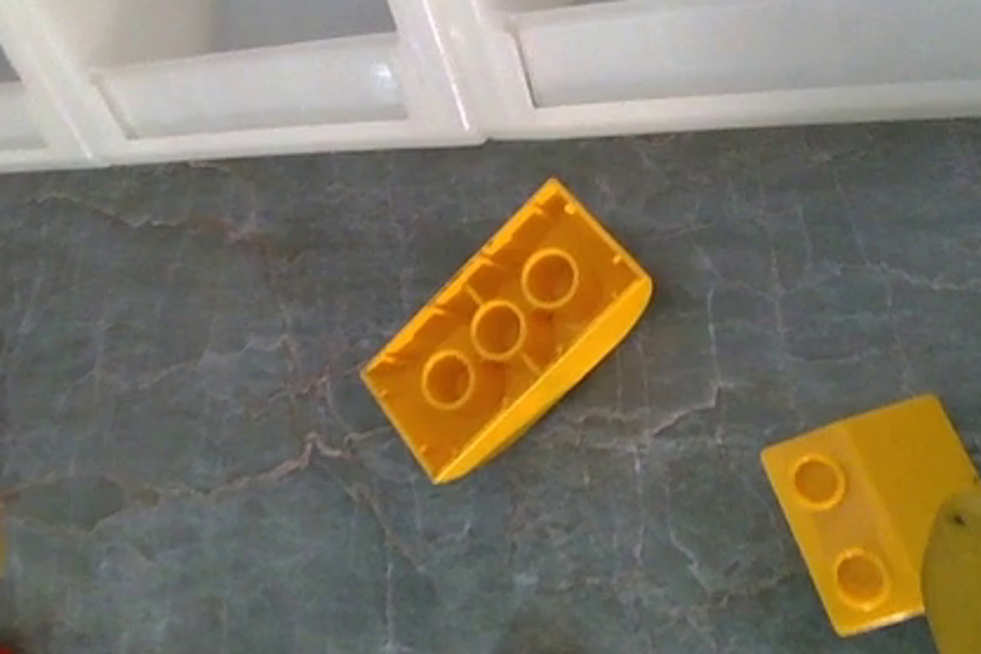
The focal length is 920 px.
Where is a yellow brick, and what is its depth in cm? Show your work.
Location: (506, 328)
Opposite edges: (406, 440), (610, 236)
Size in pixels = √((610 - 406)² + (440 - 236)²) = 288 px
Physical size ≈ 6.3 cm
Distance = focal length · physical size / size in pixels = 920 · 6.3 / 288 = 20.1 cm
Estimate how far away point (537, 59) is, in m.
0.193
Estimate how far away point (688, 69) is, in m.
0.183
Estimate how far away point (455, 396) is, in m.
0.204
